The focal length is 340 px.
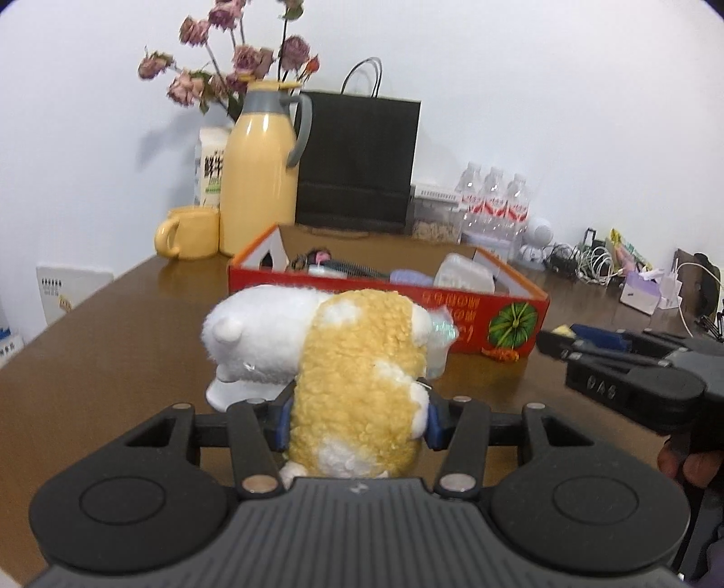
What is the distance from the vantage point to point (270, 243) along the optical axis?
0.439m

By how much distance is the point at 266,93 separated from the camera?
47.4 centimetres

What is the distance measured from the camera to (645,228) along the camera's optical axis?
79.3cm

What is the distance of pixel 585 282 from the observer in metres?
0.731

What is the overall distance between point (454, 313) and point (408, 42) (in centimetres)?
70.1

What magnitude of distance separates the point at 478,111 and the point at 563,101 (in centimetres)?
27.2

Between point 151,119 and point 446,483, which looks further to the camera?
point 151,119

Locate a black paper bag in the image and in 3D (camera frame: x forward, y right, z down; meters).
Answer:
[358,158], at (0.639, -0.004, -0.290)

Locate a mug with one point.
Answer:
[188,233]

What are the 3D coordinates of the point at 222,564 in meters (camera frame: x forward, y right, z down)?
(0.036, -0.021, 0.039)

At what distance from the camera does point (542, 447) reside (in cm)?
7.0

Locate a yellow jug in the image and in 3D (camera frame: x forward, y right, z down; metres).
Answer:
(260,172), at (0.504, -0.161, -0.211)

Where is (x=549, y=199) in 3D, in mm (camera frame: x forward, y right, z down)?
(775, 507, -277)

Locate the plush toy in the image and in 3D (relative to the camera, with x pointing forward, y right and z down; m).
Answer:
[358, 376], at (0.114, -0.001, 0.025)

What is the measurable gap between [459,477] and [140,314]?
15.11 inches

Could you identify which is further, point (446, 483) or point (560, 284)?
point (560, 284)

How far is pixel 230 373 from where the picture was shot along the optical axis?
0.151 m

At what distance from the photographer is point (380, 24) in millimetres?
602

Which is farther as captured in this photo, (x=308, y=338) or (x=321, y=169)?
(x=321, y=169)

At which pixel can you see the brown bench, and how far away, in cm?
[113,362], 24.3 cm

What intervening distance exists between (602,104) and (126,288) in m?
1.190

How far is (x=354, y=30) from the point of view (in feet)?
1.999
